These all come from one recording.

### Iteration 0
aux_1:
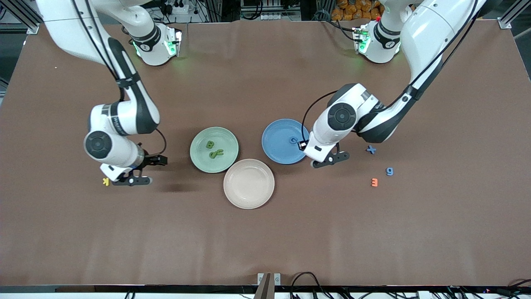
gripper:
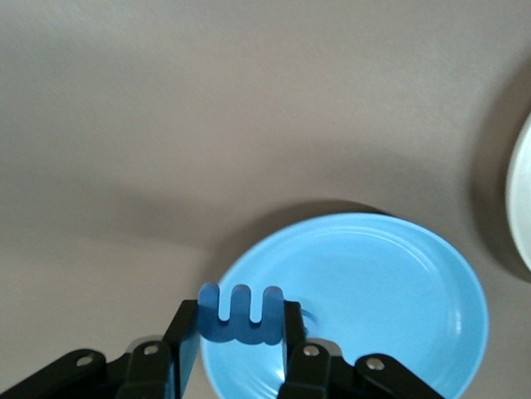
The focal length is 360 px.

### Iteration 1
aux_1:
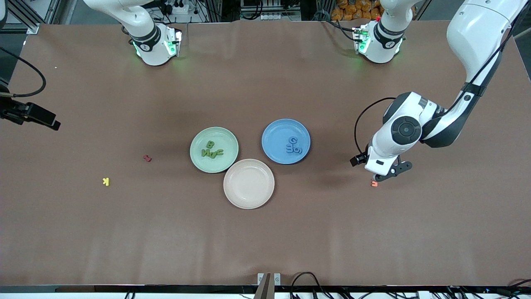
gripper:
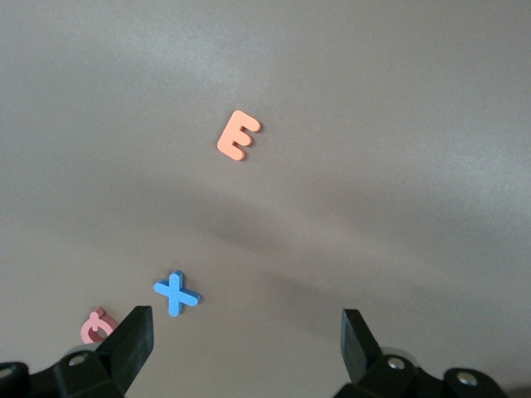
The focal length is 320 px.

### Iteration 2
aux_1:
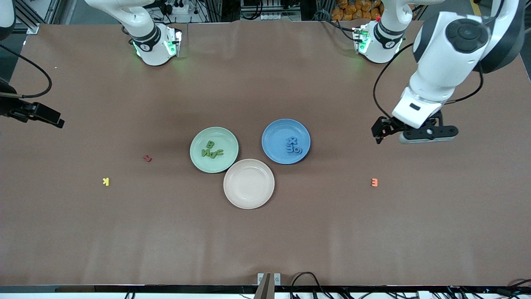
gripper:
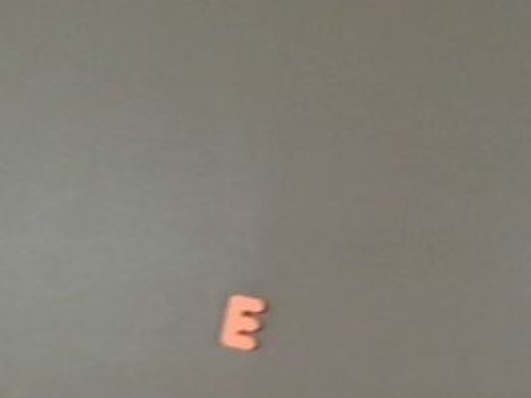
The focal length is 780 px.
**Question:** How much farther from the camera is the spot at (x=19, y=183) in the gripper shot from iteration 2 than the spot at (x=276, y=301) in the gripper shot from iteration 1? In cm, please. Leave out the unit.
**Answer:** 24.9

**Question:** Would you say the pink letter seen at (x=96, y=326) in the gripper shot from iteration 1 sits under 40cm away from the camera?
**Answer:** yes

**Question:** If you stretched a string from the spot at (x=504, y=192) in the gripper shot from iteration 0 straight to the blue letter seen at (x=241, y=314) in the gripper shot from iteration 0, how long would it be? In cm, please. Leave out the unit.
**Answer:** 20.6

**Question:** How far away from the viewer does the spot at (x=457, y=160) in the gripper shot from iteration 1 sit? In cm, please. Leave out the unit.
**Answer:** 21.8

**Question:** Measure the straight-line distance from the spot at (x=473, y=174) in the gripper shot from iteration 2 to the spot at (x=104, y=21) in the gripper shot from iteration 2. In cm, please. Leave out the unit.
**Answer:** 25.2

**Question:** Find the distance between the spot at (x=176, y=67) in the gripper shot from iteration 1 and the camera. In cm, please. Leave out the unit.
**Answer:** 22.8

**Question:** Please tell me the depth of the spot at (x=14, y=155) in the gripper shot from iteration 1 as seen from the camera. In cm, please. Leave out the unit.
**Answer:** 25.8

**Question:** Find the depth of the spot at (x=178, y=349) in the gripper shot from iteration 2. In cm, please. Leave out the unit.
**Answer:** 47.8

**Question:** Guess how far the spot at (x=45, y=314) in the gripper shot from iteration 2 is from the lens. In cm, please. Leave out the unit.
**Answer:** 49.0

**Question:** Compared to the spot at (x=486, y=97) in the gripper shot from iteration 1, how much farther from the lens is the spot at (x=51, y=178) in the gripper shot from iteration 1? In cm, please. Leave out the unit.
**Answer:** 5.1

